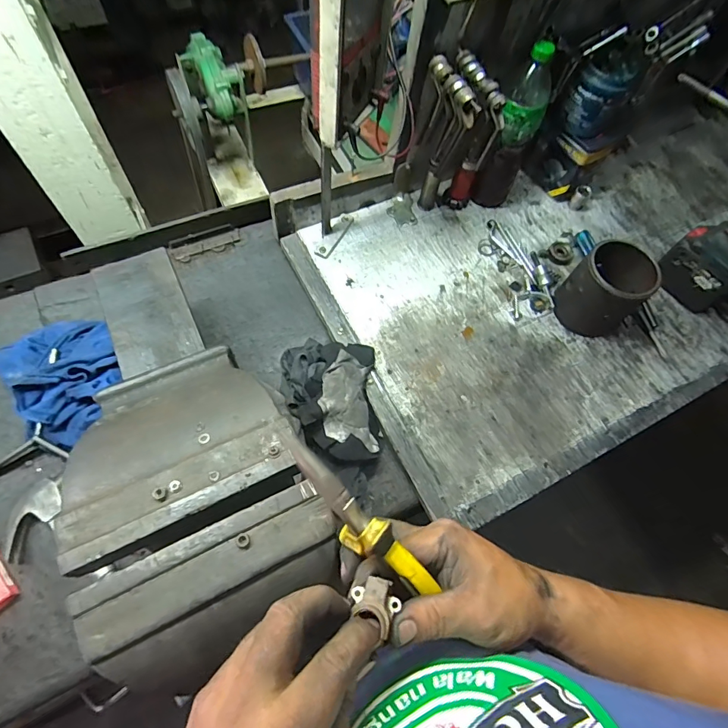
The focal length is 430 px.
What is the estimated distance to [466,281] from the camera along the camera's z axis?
77.1cm

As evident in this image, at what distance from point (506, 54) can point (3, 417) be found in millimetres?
907

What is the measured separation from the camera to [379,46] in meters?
0.513

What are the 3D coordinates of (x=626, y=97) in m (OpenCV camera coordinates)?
(0.477, -0.485, 0.776)

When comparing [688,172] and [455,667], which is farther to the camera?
[688,172]

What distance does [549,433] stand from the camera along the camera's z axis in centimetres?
66.2

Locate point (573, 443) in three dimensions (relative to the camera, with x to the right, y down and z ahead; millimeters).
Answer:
(323, 123, 659)

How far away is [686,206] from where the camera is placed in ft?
2.986

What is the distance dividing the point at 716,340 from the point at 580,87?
19.83 inches

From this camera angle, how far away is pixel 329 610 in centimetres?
25.5

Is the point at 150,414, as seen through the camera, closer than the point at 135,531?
No

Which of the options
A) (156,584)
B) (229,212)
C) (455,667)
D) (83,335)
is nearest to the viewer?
(455,667)

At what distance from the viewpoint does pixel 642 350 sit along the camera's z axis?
0.744 m

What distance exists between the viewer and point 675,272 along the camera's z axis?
0.766 m

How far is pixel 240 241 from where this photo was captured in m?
0.801

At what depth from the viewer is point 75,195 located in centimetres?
73.5

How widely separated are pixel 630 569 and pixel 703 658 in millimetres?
1669

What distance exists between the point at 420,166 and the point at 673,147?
26.56 inches

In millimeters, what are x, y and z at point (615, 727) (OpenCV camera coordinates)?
(123, 177, 209)

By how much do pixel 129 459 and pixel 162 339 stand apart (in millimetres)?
208

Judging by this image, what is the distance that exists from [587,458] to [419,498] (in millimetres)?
267

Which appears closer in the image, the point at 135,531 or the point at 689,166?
the point at 135,531

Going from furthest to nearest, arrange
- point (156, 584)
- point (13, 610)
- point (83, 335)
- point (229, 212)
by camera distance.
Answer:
1. point (229, 212)
2. point (83, 335)
3. point (13, 610)
4. point (156, 584)
